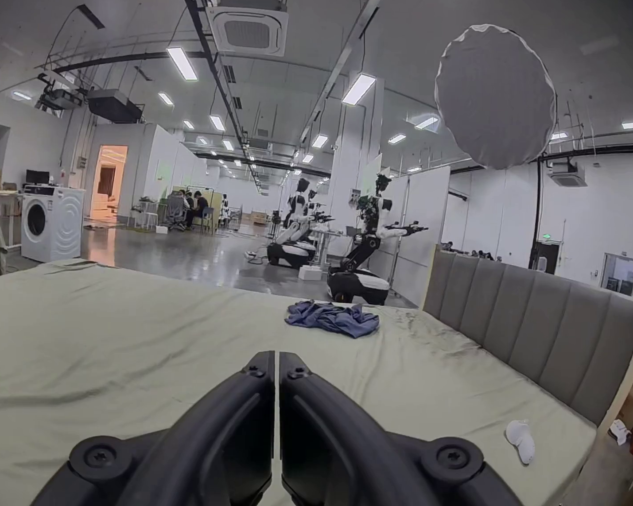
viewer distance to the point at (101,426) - 22 cm
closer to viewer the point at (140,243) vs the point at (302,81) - the point at (140,243)
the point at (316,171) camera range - 785 cm
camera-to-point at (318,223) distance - 448 cm
